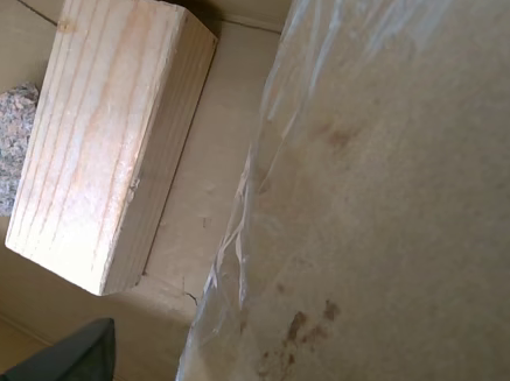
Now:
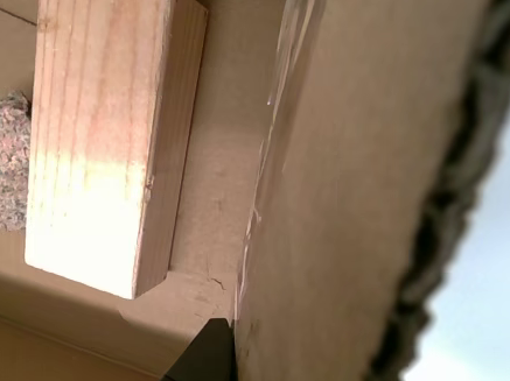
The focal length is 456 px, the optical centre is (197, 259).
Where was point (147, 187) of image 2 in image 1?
[131, 188]
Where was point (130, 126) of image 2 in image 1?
[124, 129]
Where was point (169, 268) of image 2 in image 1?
[144, 274]
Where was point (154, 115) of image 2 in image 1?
[148, 122]
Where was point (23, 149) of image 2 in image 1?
[26, 137]
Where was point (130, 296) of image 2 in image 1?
[98, 292]
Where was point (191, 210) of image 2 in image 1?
[174, 222]
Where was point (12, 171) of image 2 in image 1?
[11, 157]
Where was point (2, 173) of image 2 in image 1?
[2, 157]
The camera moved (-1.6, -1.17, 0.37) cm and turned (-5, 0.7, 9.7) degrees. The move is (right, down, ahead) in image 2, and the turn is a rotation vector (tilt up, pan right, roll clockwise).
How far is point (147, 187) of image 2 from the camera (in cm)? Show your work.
In image 1: (131, 188)
Lens distortion: small
Corrected for the turn = (131, 188) rotated by (5, -0.7, -9.7) degrees = (110, 160)
Disparity in x = 110 - 147 = -37 px
Pixels from centre = 110 - 197 = -87 px
Depth = (focal length × move right - pixels from centre × move ahead) / disparity = (456 × (-1.6) - (-87) × 0.37) / (-37) = (-729.6 - (-32.19)) / (-37) = -697.41 / (-37) = 18.8 cm
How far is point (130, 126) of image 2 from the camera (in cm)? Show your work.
In image 1: (124, 129)
Lens distortion: small
Corrected for the turn = (124, 129) rotated by (5, -0.7, -9.7) degrees = (91, 100)
Disparity in x = 91 - 130 = -39 px
Pixels from centre = 91 - 197 = -106 px
Depth = (focal length × move right - pixels from centre × move ahead) / disparity = (456 × (-1.6) - (-106) × 0.37) / (-39) = (-729.6 - (-39.22)) / (-39) = -690.38 / (-39) = 17.7 cm
